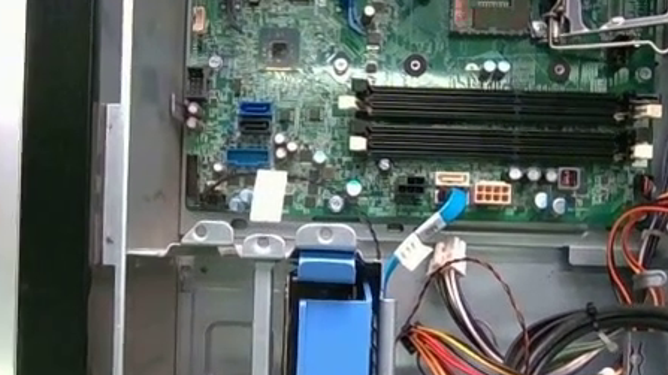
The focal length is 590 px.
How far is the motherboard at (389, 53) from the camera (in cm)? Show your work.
Physical size ≈ 24.4 cm
Edges: (188, 50), (654, 59)
Apparent size = √((654 − 188)² + (59 − 50)²) = 466 px
Distance from the camera = focal length × physical size ÷ apparent size = 590 × 24.4 ÷ 466 = 30.9 cm
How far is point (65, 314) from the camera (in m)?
0.158
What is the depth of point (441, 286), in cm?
30.5
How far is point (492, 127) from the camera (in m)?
0.305
